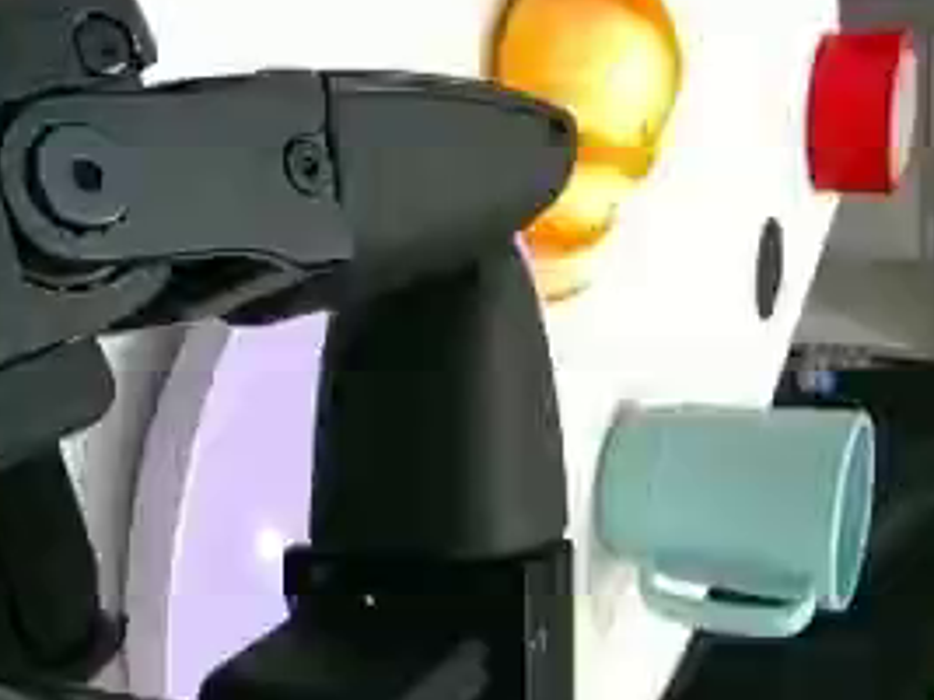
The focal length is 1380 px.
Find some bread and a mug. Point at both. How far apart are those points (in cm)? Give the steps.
Bread: at (599, 82), depth ≈ 41.1 cm
Mug: at (732, 512), depth ≈ 52.2 cm
Gap across the image ≈ 14.8 cm
Depth gap = 52.2 - 41.1 = 11.1 cm
Distance = √(gap across the image² + depth gap²) = √(14.8² + 11.1²) = 18.5 cm
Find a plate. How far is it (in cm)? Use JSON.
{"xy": [246, 484], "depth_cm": 32.3}
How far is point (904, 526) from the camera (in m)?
1.093
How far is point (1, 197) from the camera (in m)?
0.078
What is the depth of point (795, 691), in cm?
102.3
